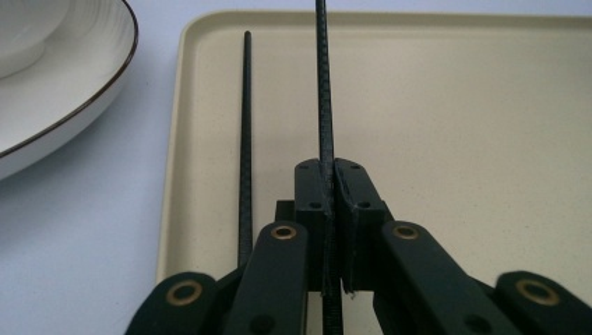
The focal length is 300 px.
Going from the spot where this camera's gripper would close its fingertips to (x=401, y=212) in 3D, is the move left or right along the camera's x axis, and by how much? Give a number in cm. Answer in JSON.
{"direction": "right", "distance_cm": 3.7}

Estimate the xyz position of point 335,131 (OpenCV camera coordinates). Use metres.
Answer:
(0.021, -0.019, 0.161)

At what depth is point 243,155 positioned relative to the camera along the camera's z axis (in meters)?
0.143

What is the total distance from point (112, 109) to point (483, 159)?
19.7cm

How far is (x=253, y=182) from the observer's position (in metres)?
0.135

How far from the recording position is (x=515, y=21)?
256mm

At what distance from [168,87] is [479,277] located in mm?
178

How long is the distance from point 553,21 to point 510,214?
0.230m

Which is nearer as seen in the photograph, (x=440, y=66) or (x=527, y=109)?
(x=527, y=109)

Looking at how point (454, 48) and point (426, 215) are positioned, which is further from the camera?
point (454, 48)

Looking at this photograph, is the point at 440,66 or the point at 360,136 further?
the point at 440,66

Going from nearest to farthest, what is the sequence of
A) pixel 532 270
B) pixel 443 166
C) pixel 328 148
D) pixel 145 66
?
pixel 328 148 < pixel 532 270 < pixel 443 166 < pixel 145 66

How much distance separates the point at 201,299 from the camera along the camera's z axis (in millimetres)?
54

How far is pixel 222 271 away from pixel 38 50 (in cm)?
15.0

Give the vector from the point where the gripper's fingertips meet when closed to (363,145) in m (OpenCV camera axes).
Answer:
(0.025, -0.019, 0.043)

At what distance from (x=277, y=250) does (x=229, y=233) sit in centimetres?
5.9

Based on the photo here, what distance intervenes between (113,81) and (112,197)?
0.048 m

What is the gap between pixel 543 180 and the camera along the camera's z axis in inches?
6.12

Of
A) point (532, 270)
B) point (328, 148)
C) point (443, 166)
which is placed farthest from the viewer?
point (443, 166)

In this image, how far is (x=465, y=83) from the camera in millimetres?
203

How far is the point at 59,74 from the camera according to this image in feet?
0.524

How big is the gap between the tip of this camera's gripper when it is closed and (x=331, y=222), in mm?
26

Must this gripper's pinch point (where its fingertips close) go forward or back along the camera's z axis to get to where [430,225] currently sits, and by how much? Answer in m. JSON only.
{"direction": "forward", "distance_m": 0.018}

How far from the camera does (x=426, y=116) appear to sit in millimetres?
177

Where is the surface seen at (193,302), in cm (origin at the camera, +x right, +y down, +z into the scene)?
(-1.8, 2.4, 5.4)

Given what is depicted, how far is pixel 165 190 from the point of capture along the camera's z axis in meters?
0.116

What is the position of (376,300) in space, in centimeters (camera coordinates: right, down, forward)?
(2.0, 3.4, 7.7)
